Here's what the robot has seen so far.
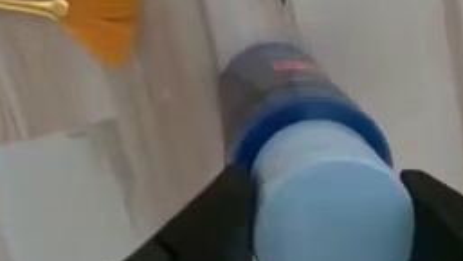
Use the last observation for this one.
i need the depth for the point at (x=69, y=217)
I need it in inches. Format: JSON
{"value_in": 7.7}

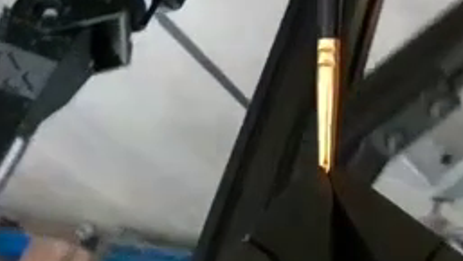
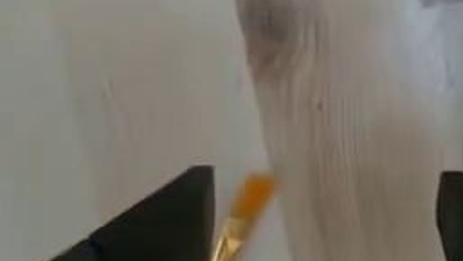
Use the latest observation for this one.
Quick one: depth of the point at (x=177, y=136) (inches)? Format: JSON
{"value_in": 5.7}

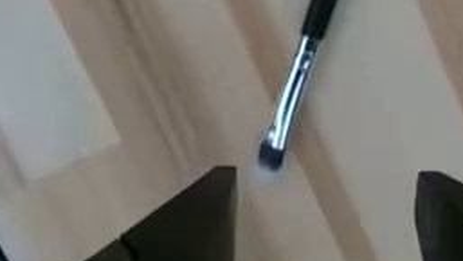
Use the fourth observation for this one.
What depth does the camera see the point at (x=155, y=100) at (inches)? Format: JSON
{"value_in": 6.3}

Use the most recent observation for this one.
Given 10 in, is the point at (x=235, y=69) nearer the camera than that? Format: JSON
{"value": true}

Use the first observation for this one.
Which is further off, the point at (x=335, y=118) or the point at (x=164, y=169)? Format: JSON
{"value": "point at (x=164, y=169)"}

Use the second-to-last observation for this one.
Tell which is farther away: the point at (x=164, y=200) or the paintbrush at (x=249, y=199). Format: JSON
{"value": "paintbrush at (x=249, y=199)"}

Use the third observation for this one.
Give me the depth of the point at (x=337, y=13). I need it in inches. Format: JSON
{"value_in": 5.5}

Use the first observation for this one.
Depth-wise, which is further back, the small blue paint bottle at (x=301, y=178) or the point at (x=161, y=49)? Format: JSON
{"value": "point at (x=161, y=49)"}

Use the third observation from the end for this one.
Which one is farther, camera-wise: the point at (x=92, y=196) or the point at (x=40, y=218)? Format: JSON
{"value": "point at (x=40, y=218)"}

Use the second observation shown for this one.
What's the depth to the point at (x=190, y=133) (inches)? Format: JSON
{"value_in": 123.0}

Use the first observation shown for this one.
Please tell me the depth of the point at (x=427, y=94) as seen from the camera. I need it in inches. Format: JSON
{"value_in": 7.7}

